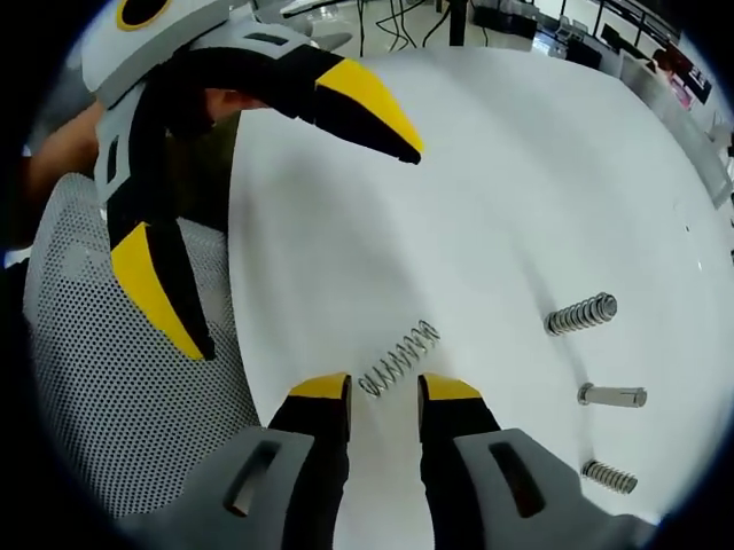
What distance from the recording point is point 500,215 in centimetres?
15.8

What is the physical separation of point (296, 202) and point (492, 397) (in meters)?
0.196

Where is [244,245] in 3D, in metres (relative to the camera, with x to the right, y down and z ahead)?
(-0.105, -0.020, 0.174)

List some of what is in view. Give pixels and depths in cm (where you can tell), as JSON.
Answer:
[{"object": "mesh chair", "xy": [127, 401]}, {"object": "loose spring", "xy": [397, 356], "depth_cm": 13.4}]

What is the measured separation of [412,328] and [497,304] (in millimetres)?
55

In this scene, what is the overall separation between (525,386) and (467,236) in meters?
0.106

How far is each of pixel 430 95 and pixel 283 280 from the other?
9.86 inches

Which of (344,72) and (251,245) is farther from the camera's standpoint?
(251,245)

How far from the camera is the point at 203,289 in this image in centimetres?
15.1

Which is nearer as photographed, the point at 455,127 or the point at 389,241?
the point at 389,241

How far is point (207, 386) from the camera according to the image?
5.20 inches

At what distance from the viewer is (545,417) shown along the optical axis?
0.105 m

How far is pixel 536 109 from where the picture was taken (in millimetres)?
205

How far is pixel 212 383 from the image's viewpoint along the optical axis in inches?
5.33

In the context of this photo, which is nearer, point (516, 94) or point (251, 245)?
point (251, 245)

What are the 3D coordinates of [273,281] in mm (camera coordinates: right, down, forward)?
(-72, 8, 160)

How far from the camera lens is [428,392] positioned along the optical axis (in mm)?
83

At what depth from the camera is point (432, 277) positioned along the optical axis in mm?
148
